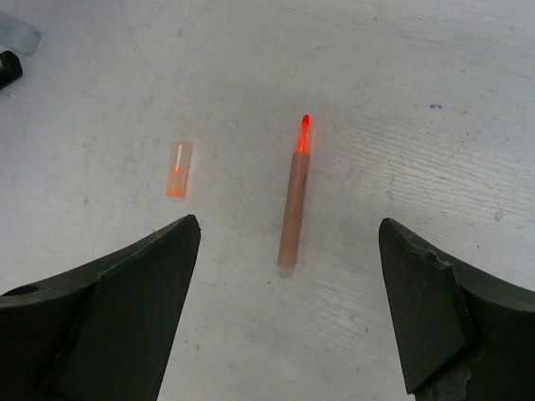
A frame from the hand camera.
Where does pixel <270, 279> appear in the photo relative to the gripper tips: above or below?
Below.
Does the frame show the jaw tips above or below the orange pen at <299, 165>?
Below.
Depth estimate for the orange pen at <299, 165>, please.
24.4 cm.
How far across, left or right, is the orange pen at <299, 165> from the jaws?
0.3 cm right.
